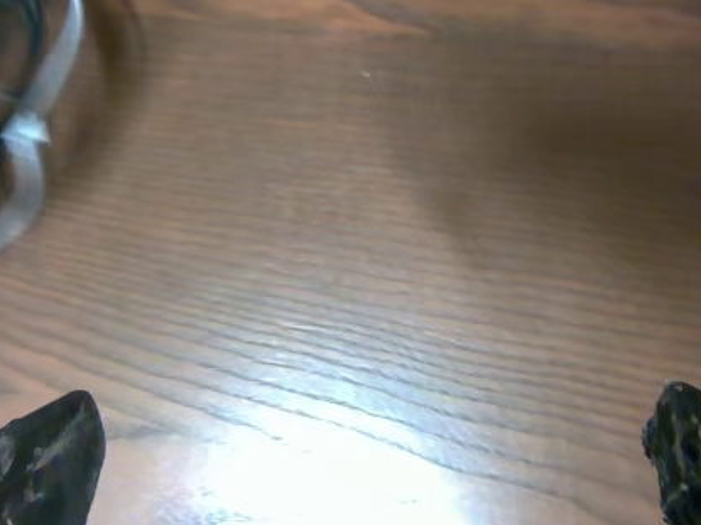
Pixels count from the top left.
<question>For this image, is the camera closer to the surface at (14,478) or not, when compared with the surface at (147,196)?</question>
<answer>yes</answer>
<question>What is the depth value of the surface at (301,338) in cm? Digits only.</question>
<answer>22.8</answer>
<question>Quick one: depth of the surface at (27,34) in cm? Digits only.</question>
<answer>26.2</answer>
